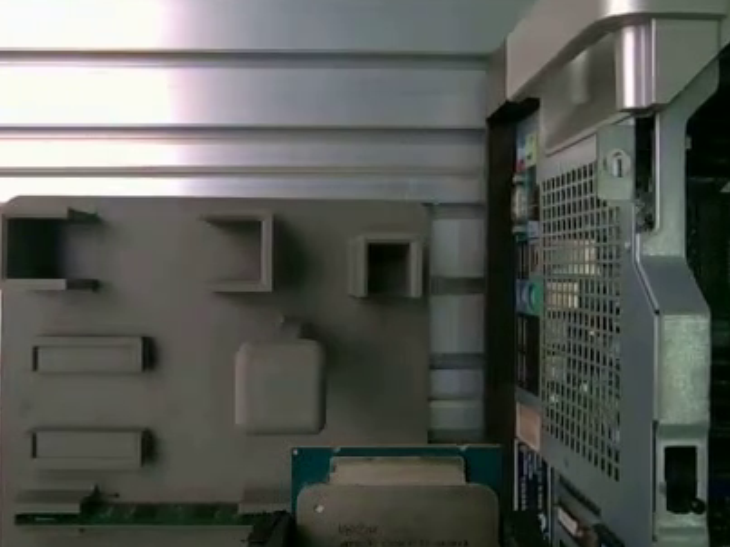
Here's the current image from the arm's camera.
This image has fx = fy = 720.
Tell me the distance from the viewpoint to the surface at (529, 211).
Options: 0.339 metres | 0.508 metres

0.339 metres

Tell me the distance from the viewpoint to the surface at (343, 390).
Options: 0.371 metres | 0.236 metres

0.371 metres

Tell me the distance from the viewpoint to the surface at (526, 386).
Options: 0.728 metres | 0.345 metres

0.345 metres

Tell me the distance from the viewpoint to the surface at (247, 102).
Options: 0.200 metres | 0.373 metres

0.373 metres

